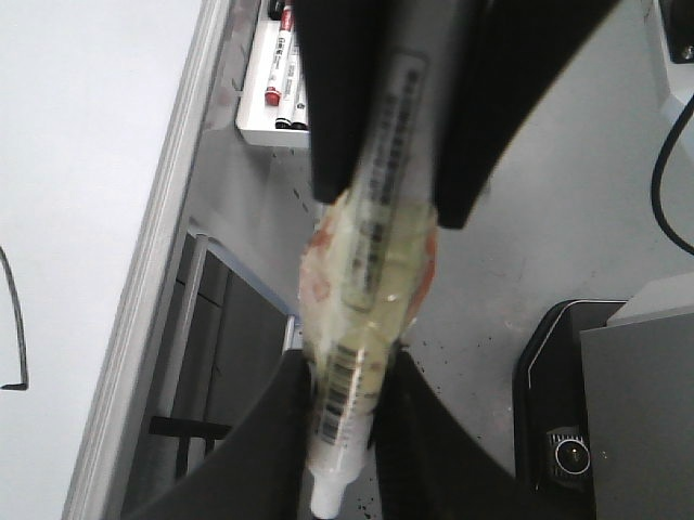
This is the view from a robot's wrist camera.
Operator: Which is at less depth: the spot at (37,82) or the spot at (561,348)?
Robot: The spot at (37,82).
Operator: How much distance separates the camera from the spot at (671,345) (cm)?
Robot: Roughly 59.8 cm.
Operator: The spot at (505,252) from the spot at (671,345), distance (cm)?
Robot: Roughly 51.8 cm.
Operator: Camera-to-spot at (591,268) range (cm)?
Robot: Roughly 106.8 cm.
Operator: How far from the camera would you say the spot at (537,326) is (cm)?
Robot: Roughly 103.9 cm.
